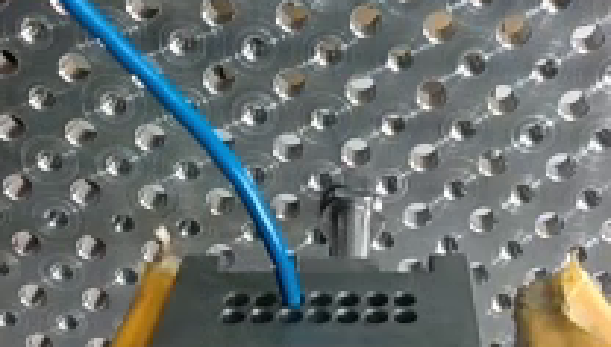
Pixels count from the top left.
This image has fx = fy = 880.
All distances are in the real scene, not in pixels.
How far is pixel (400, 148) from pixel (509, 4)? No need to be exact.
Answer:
About 5 centimeters.
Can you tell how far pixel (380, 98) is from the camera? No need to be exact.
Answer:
About 25 centimeters.
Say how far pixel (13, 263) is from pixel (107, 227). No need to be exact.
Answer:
About 3 centimeters.
